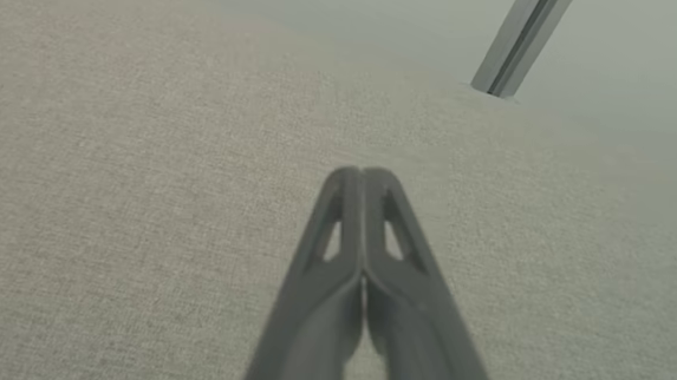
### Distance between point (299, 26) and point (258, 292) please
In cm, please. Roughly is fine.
~60 cm

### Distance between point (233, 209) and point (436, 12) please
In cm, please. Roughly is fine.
~57 cm

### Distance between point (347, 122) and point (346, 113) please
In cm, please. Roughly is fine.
~1 cm

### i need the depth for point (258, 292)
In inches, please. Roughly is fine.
Roughly 9 in from the viewpoint.

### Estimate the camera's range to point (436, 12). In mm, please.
747 mm or so.

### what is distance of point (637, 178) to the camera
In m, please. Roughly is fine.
Approximately 0.44 m.

